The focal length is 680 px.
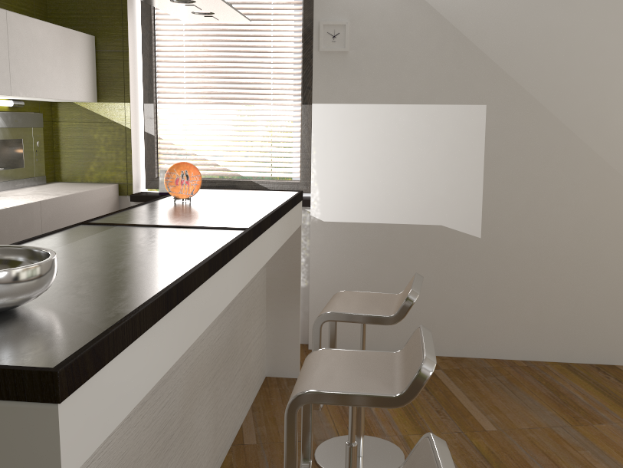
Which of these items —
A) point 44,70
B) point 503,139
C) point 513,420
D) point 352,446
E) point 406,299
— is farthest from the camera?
point 503,139

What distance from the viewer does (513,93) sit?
4.21 meters

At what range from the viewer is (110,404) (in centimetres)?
127

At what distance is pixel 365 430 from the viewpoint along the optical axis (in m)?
3.41

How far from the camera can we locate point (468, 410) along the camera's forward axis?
12.0ft

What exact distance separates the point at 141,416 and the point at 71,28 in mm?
3385

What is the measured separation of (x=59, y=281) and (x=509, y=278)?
3338mm

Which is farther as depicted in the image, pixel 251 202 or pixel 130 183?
pixel 130 183

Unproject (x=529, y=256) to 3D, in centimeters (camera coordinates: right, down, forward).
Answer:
(141, 15, 435)

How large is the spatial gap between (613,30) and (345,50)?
1.62 metres

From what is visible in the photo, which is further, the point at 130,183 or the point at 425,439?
the point at 130,183

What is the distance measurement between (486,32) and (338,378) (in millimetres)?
2849

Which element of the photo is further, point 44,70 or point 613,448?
point 44,70

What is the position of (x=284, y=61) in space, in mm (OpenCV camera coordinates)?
(-182, -1170, 4644)

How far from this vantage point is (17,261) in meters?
1.54

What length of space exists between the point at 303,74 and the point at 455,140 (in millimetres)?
1122

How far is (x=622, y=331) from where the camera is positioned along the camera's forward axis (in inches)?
172

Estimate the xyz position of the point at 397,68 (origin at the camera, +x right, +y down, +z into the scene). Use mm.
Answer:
(539, -1035, 4269)

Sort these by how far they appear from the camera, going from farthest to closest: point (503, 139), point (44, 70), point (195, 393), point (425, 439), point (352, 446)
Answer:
point (503, 139)
point (44, 70)
point (195, 393)
point (352, 446)
point (425, 439)

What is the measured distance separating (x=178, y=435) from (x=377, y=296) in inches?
44.8

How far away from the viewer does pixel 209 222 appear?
2.65 meters

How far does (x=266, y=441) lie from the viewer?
3.28m

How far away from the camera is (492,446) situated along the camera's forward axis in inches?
128
